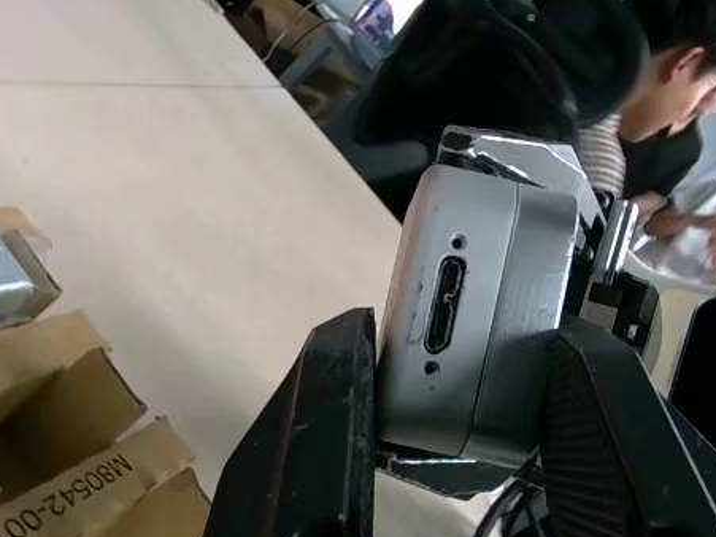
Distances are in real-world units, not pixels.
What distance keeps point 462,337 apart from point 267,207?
37.5 cm

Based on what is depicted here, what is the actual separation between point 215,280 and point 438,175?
0.264m

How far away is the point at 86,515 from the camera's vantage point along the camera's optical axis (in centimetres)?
15.9

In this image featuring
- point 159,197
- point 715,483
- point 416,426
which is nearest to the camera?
point 715,483

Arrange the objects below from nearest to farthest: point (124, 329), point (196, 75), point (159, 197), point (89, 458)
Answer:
point (89, 458), point (124, 329), point (159, 197), point (196, 75)

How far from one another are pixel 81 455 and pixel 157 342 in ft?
0.310

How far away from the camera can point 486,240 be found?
0.293 ft

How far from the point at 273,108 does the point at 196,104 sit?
0.144 metres

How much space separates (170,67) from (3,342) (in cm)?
35.7

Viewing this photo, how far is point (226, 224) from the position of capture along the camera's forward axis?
389 millimetres

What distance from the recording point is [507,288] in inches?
3.45

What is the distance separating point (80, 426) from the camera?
18.5 cm

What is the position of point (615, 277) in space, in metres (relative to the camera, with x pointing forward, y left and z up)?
(0.161, -0.068, -0.002)

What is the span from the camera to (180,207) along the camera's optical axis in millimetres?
362

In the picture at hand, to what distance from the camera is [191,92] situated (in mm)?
482

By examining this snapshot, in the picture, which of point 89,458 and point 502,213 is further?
point 89,458

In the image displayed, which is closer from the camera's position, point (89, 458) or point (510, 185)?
point (510, 185)

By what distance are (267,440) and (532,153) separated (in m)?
0.077

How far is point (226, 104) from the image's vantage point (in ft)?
1.713

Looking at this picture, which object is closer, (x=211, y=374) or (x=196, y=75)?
(x=211, y=374)

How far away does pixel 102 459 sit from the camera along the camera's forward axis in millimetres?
174

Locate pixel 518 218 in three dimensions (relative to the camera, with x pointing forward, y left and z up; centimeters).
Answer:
(9.0, -2.3, 0.7)

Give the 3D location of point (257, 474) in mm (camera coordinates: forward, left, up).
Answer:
(65, 10, -21)
